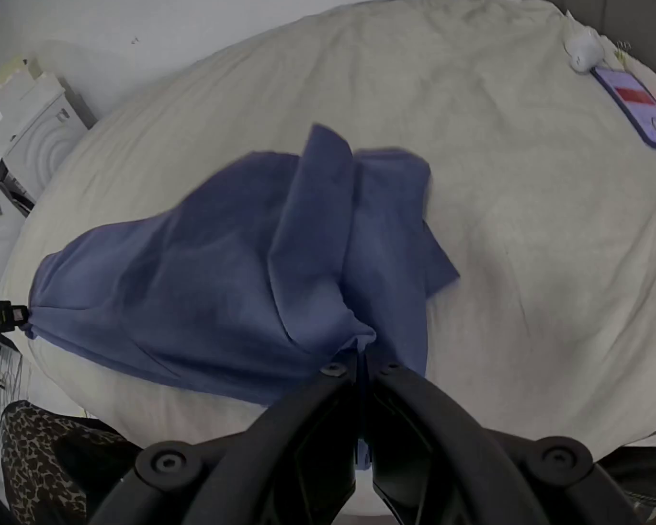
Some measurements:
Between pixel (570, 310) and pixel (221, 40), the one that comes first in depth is pixel (570, 310).
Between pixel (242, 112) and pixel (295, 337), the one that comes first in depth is pixel (295, 337).
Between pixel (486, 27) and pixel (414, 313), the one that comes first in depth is pixel (414, 313).
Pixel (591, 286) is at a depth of 10.9 centimetres.
